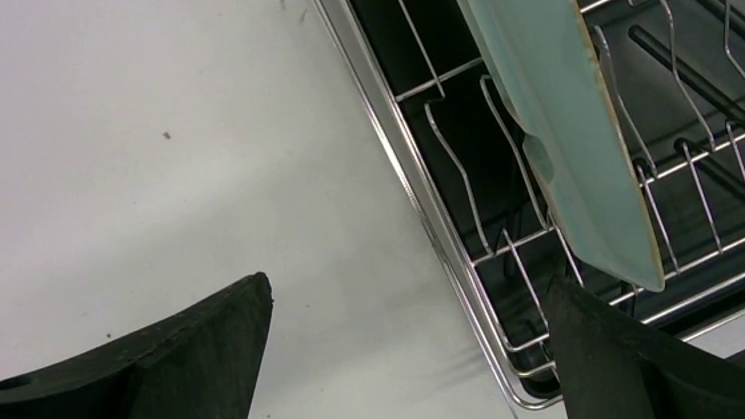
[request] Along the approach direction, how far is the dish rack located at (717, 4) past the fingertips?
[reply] 23.7 cm.
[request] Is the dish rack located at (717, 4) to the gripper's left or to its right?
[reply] Right.
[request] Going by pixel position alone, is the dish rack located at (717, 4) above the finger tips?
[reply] Yes.
